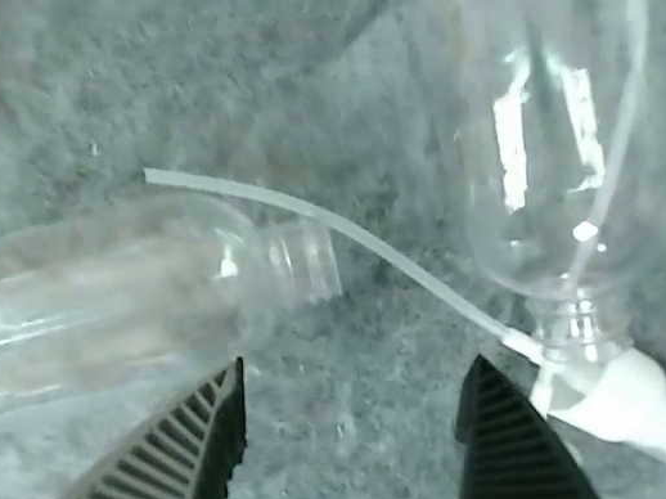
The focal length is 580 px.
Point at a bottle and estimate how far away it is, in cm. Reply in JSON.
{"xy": [165, 282], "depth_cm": 13.2}
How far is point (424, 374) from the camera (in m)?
0.139
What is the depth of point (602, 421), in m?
0.135
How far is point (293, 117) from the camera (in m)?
0.123
